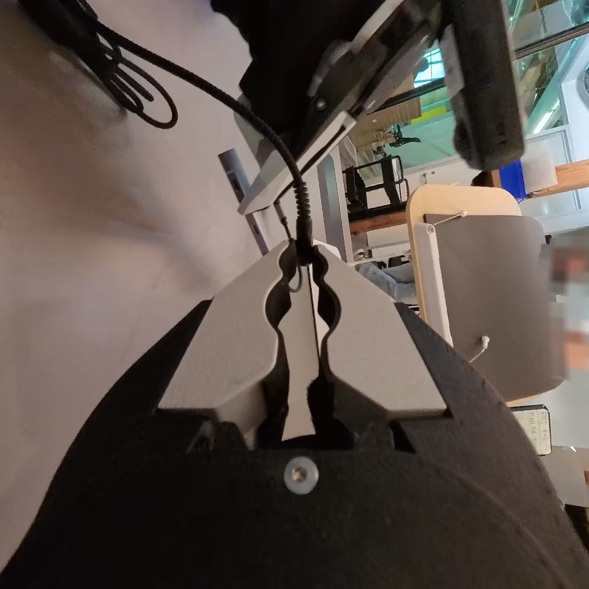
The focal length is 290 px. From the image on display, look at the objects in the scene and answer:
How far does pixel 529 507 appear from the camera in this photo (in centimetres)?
5.1

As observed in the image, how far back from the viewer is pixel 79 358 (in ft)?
0.533

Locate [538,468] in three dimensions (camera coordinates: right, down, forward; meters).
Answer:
(0.045, 0.032, 0.055)

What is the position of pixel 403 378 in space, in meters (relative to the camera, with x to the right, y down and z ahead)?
(0.026, 0.020, 0.071)

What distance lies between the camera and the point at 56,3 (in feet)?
0.485

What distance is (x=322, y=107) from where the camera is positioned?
148 millimetres

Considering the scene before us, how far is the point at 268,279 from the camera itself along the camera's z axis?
0.104 m

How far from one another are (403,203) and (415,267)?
1.766 meters

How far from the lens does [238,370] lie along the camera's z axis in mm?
74

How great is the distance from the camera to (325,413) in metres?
0.368

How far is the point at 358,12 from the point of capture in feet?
0.443

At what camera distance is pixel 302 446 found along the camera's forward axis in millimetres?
340

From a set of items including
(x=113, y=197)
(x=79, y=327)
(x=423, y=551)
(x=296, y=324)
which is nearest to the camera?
(x=423, y=551)

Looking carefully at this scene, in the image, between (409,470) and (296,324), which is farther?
(296,324)

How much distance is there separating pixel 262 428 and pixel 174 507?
253 mm

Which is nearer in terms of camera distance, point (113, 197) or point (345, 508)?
point (345, 508)

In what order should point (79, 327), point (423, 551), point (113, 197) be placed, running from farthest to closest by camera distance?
point (113, 197)
point (79, 327)
point (423, 551)

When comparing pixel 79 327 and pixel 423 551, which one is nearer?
pixel 423 551

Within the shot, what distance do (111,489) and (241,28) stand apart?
214mm

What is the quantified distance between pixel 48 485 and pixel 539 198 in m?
4.508

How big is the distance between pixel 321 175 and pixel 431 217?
23.7 cm

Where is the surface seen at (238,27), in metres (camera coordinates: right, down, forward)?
(-0.032, -0.157, 0.161)

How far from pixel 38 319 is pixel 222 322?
120mm
